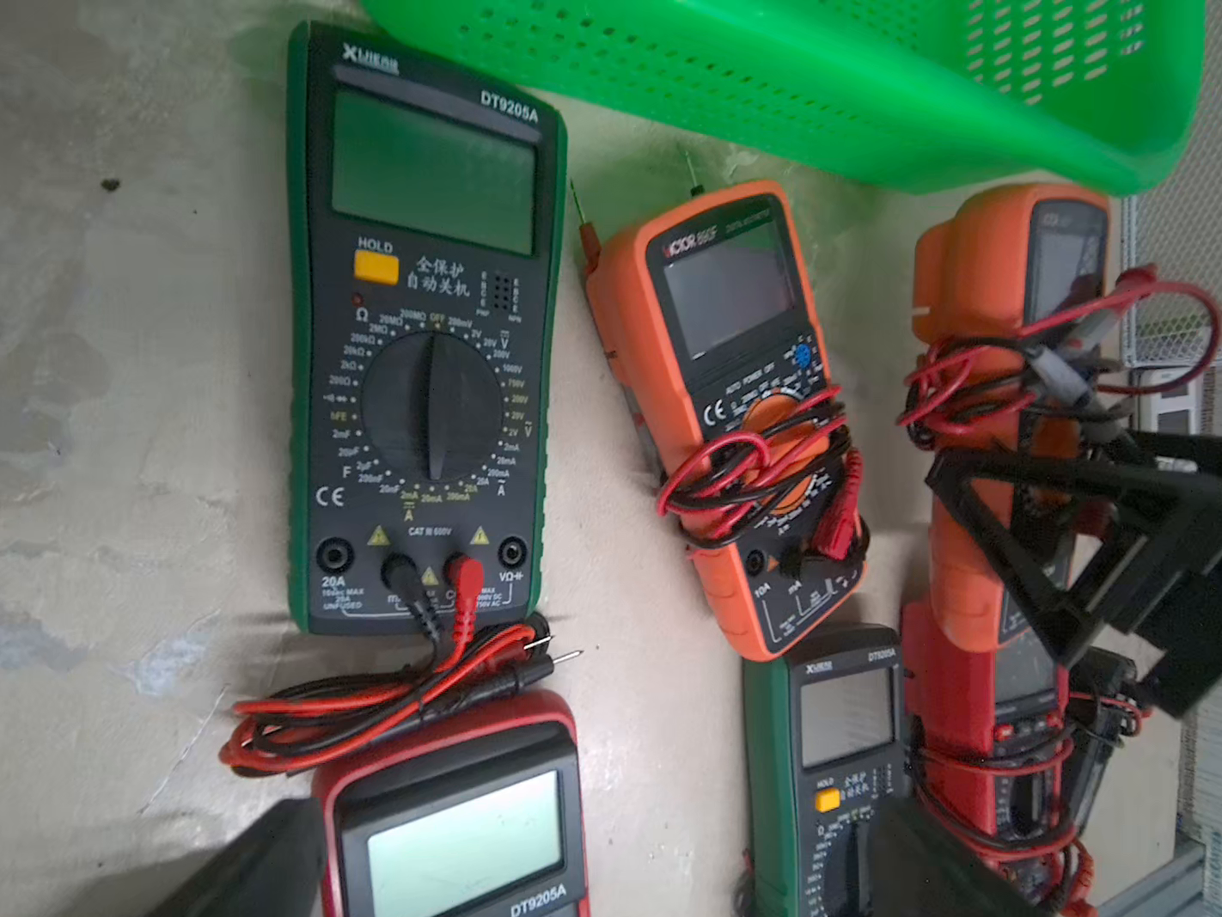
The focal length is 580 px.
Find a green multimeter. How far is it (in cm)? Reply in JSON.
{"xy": [428, 155], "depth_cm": 17.6}
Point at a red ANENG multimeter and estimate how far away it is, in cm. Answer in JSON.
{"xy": [456, 911], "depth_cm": 18.1}
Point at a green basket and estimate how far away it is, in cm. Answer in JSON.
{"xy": [914, 94], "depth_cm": 17.6}
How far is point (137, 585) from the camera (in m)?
0.17
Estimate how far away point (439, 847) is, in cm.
17.8
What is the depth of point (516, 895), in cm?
19.0
